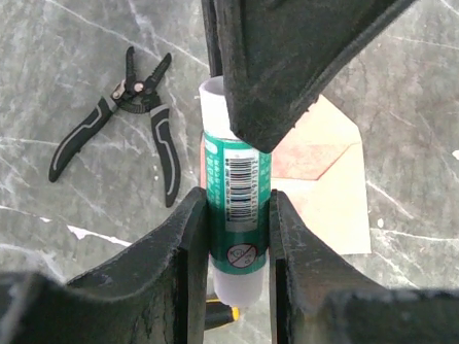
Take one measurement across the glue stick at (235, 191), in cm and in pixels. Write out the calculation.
Actual size ≈ 1.8 cm
Edges: (207, 193), (269, 189)
Apparent size = √((269 - 207)² + (193 - 189)²) = 62 px
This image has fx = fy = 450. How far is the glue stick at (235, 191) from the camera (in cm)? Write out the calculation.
Depth = focal length × actual size / apparent size = 450 × 1.8 / 62 = 13.1 cm
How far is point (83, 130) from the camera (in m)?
0.454
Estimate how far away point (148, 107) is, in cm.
46.2
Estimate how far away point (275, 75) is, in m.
0.102
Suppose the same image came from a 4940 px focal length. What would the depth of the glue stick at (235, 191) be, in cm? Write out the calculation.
Depth = focal length × actual size / apparent size = 4940 × 1.8 / 62 = 143.4 cm
